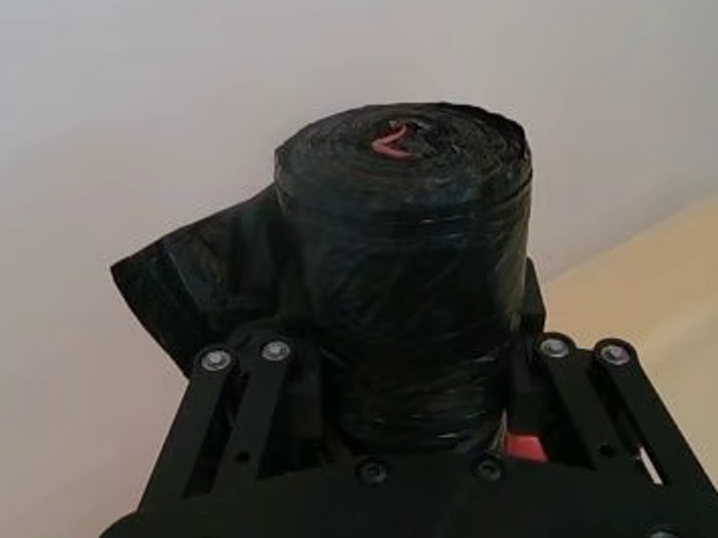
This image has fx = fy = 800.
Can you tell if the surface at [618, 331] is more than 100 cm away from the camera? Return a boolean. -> false
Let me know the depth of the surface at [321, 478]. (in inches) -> 4.7
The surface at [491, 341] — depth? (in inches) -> 6.1
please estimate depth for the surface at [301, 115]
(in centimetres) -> 42.2
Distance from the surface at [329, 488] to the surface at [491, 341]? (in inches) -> 2.0
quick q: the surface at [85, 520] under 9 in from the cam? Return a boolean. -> false
